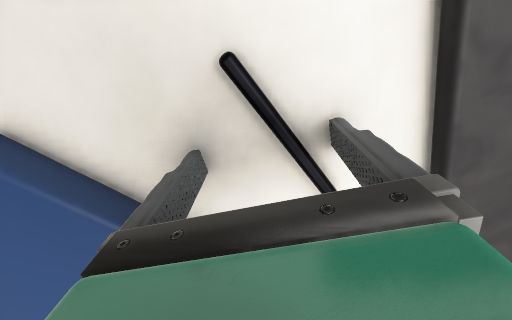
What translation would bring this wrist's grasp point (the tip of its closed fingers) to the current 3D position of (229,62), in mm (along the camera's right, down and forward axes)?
(-25, -55, -41)

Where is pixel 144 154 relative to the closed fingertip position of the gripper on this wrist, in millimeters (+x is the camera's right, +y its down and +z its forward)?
(-107, 6, 7)

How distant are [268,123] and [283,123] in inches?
0.45

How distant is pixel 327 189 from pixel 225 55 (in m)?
0.133

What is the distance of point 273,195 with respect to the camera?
8.15 inches

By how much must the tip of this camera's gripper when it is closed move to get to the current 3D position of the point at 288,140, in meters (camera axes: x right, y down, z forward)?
(0.018, -0.005, -0.017)

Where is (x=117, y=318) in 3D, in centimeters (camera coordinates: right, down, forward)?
(-3.3, 3.7, 5.1)

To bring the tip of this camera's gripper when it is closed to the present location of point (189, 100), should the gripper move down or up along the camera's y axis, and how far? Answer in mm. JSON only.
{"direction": "up", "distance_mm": 36}

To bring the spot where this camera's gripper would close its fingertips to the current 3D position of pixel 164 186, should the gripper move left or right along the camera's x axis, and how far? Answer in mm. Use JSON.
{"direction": "left", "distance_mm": 65}

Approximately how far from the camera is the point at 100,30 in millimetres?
150

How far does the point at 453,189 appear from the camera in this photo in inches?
2.90

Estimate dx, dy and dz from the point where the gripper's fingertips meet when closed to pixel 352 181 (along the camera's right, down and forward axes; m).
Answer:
(0.081, 0.030, 0.012)

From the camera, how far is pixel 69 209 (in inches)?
6.86

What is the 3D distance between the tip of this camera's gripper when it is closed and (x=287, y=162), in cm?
2.5

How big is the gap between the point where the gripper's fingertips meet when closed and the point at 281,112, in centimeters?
3.3

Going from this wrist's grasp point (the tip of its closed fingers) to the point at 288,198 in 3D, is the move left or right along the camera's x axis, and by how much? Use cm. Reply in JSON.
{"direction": "right", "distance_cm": 2.4}

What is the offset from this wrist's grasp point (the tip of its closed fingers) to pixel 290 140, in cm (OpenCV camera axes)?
(1.9, -0.5, -1.7)

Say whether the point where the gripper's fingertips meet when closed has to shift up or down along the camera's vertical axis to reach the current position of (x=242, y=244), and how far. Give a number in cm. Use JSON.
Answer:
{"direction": "down", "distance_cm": 3.5}

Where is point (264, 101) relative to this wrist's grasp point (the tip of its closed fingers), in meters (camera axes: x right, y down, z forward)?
(-0.001, -0.032, -0.029)
